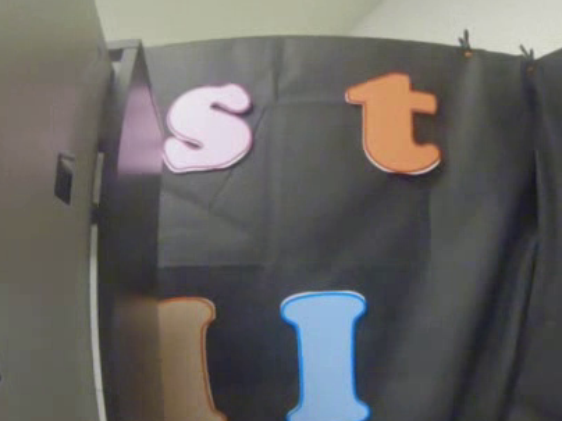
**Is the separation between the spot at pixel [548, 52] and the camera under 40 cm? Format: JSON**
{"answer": false}

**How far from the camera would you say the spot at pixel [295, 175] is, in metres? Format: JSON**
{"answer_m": 0.914}

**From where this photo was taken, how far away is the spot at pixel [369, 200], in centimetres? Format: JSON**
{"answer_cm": 90.2}

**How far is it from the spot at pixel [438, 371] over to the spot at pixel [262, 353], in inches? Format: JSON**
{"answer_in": 13.8}

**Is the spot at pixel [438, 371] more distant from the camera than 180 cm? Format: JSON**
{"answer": false}

